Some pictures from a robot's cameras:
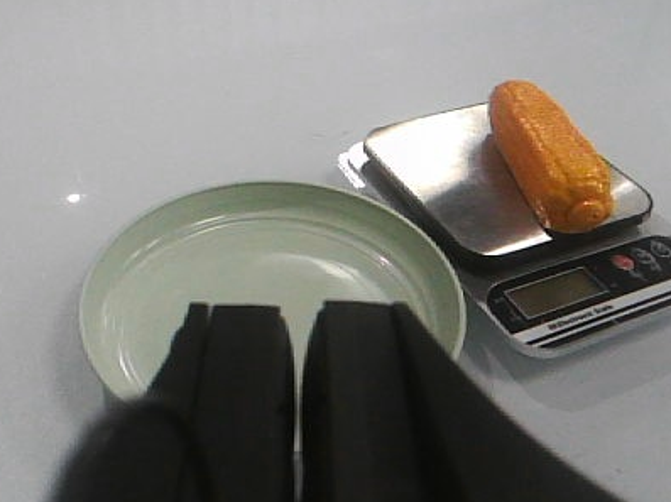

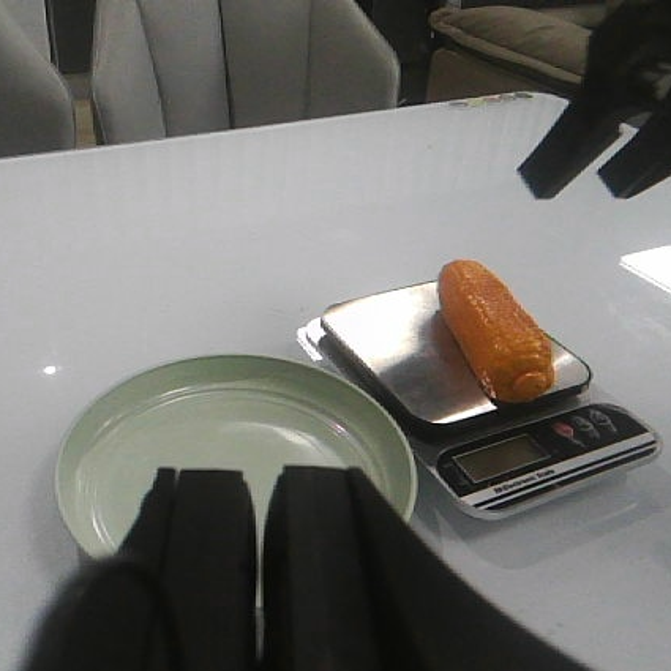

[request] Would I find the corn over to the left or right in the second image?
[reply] right
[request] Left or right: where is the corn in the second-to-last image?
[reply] right
